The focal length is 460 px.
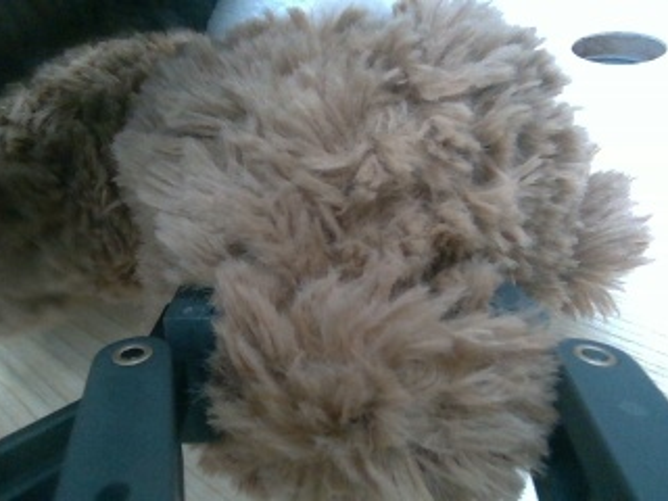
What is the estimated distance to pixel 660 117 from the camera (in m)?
0.239

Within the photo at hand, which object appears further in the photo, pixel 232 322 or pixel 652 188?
pixel 652 188

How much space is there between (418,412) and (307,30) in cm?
7.2

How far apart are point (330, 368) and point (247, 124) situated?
46mm

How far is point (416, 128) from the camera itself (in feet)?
0.270

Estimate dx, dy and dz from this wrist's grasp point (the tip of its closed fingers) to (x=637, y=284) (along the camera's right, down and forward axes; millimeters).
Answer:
(107, 6, 55)

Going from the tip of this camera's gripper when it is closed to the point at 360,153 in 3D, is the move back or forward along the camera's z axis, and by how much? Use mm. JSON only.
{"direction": "back", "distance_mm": 33}

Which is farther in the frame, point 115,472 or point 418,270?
point 418,270

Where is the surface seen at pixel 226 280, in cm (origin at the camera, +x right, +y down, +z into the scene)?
(-1.8, 0.5, 7.3)

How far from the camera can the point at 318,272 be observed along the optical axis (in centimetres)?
7.4

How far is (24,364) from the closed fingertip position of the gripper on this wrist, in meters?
0.139

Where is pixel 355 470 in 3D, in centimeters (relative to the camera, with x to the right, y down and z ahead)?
(0.3, 3.2, 6.7)

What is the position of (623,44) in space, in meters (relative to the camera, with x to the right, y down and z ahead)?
(0.183, -0.131, 0.303)

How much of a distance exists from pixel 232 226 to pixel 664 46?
1.080 feet

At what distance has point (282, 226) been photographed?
0.076 meters

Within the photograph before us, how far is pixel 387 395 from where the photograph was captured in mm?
67

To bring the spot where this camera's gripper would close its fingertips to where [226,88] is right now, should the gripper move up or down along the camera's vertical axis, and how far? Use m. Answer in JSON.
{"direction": "up", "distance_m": 0.038}

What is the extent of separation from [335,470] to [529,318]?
38 mm

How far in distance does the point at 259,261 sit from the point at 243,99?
0.105 ft

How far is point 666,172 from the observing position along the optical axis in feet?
0.687

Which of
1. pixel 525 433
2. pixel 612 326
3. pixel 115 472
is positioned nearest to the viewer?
pixel 115 472

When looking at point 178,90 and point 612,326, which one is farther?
point 612,326

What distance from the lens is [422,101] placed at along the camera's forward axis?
84 millimetres

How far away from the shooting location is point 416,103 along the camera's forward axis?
84 mm

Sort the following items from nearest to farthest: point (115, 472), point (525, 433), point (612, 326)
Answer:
point (115, 472) < point (525, 433) < point (612, 326)

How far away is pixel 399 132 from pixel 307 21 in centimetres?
3.0

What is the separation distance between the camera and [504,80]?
3.49 inches
